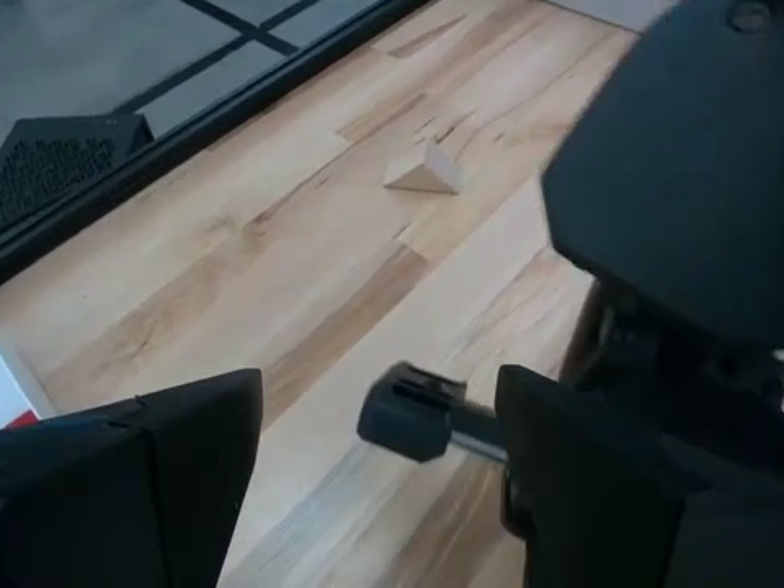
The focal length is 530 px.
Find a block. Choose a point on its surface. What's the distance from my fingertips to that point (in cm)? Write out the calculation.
Where the fingertips would meet: pixel (378, 392), depth: about 11.0 cm
Block: pixel (423, 170), depth: about 38.8 cm
Ahead = object depth - fingertip depth = 38.8 - 11.0 = 27.8 cm
Right of the fingertips: about 5.9 cm
Down from the fingertips: about -11.4 cm
Total distance = sqrt(ahead^2 + right^2 + down^2) = sqrt(27.8^2 + 5.9^2 + (-11.4)^2) = 30.6 cm
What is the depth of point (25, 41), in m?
2.230
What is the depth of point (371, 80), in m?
0.489
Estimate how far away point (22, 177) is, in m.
0.859
